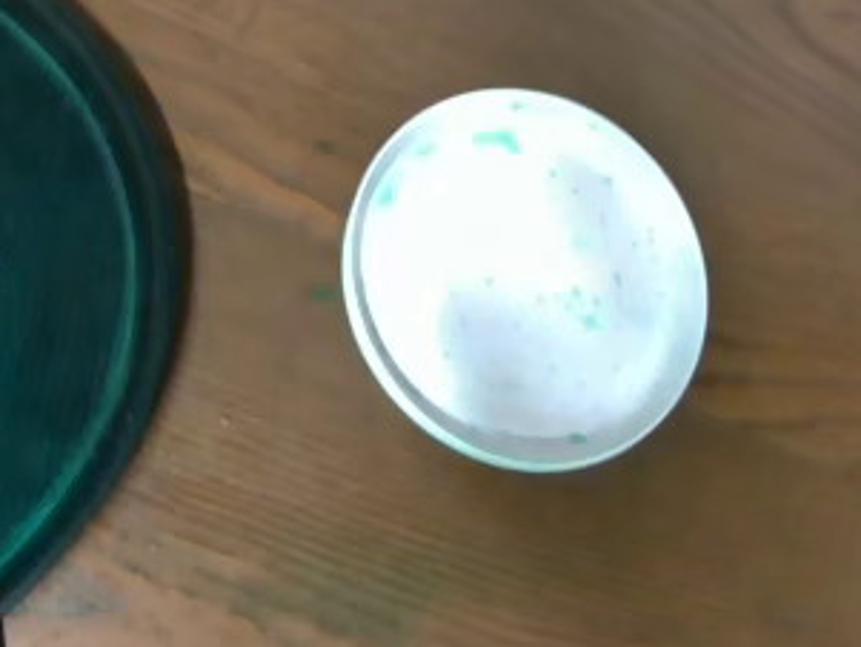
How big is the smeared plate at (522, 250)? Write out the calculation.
True size: about 18.8 cm
Opposite edges: (524, 93), (524, 470)
Size in the image = 470 - 93 = 377 px
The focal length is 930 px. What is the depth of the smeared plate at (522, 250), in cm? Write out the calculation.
Depth = focal length * true size / size in the image = 930 * 18.8 / 377 = 46.4 cm
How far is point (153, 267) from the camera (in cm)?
41.0
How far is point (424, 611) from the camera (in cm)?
40.8
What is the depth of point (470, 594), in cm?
41.6
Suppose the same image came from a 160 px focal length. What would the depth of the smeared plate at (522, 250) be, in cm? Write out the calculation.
Depth = focal length * true size / size in the image = 160 * 18.8 / 377 = 8.0 cm
